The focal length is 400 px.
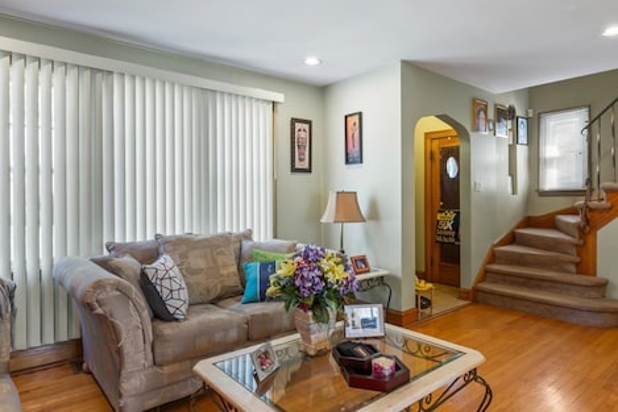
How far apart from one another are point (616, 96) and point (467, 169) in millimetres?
2347

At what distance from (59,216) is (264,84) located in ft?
7.13

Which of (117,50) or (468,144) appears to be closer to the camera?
(117,50)

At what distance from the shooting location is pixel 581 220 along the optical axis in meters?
4.15

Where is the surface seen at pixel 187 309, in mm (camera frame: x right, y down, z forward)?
(-796, 677, 2706)

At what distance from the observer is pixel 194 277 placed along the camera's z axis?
2.96 meters

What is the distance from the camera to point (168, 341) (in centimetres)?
233

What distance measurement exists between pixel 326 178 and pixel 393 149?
101 cm

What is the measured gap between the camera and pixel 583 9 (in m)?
2.52

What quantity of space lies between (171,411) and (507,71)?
13.5ft

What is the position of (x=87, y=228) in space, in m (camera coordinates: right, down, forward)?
(-1.65, 0.16, 3.04)

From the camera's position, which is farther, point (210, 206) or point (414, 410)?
point (210, 206)

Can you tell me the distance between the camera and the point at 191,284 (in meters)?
2.94

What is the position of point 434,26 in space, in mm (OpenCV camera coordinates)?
(920, -1318, 2834)

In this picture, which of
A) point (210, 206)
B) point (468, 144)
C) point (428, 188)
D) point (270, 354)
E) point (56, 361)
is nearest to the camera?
point (270, 354)

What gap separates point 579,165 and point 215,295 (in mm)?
5034

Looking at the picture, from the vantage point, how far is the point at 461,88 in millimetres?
4392

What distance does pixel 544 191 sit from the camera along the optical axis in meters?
5.51

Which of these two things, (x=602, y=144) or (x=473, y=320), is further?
(x=602, y=144)

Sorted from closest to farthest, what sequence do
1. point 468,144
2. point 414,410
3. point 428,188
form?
point 414,410, point 468,144, point 428,188

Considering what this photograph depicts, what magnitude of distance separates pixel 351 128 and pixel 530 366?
103 inches

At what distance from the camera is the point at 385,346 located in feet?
6.94

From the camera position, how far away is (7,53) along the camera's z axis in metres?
2.67
